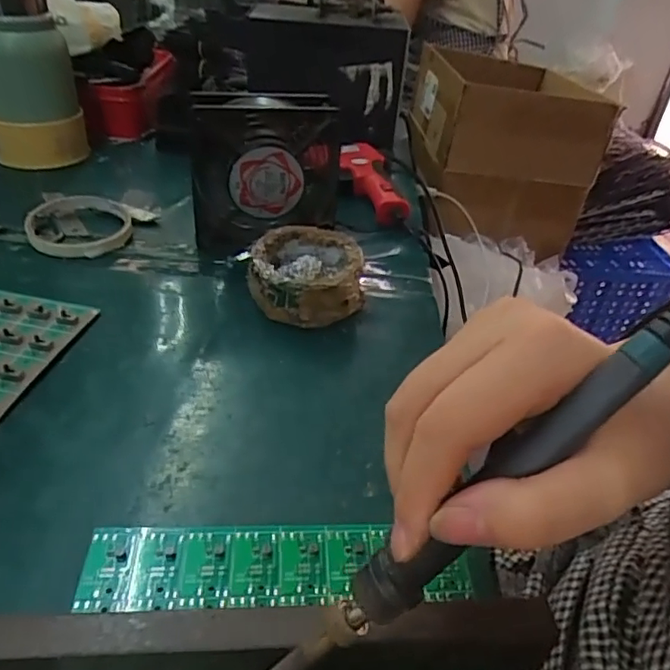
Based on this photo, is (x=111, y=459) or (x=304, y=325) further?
(x=304, y=325)

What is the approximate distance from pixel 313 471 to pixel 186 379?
0.344ft

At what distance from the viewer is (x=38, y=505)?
280mm

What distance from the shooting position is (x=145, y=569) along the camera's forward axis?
246 mm

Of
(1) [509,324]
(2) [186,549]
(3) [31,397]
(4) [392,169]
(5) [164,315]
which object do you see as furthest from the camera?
(4) [392,169]

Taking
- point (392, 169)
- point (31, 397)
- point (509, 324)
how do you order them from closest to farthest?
point (509, 324)
point (31, 397)
point (392, 169)

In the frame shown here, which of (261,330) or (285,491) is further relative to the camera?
(261,330)

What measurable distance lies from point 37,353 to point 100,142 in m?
0.365

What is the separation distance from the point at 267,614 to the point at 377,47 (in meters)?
0.618

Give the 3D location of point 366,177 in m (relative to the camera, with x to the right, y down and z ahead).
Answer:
(0.033, -0.163, 0.586)

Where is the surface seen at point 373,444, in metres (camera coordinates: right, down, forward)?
(0.022, 0.063, 0.328)

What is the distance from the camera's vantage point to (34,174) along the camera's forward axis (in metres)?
0.574

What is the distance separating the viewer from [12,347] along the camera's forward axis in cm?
36.0

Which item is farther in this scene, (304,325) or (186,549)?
(304,325)

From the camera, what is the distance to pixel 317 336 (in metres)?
0.405

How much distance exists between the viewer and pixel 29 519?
0.274 metres

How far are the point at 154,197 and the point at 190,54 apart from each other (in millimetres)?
426

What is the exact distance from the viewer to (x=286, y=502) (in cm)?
29.3

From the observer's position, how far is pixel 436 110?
3.406 ft

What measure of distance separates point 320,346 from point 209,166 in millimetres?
303

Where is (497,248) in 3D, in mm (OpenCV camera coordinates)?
(252, -135, 881)

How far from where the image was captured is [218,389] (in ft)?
1.165

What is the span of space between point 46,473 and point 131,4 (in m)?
1.356
